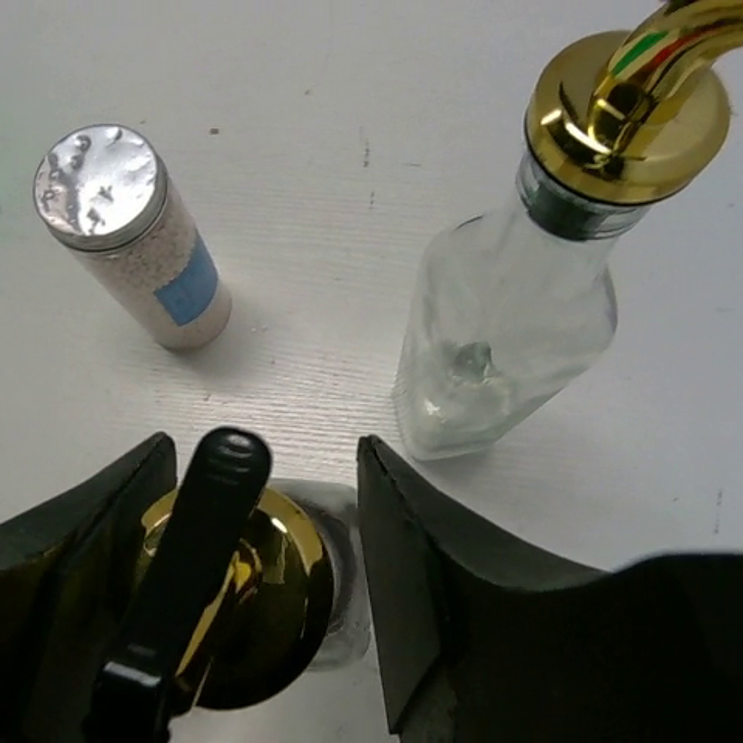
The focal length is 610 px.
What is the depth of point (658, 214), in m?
0.387
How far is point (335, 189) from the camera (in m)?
0.414
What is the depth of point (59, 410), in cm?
39.2
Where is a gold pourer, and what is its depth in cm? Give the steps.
Pixel: (629, 109)
Endpoints: (568, 47), (728, 125)
Span in pixels = sqrt((728 - 568)**2 + (125 - 47)**2) = 178 px
Actual span ~ 3.2 cm
Distance = focal length * actual span / span in pixels = 610 * 3.2 / 178 = 11.0 cm
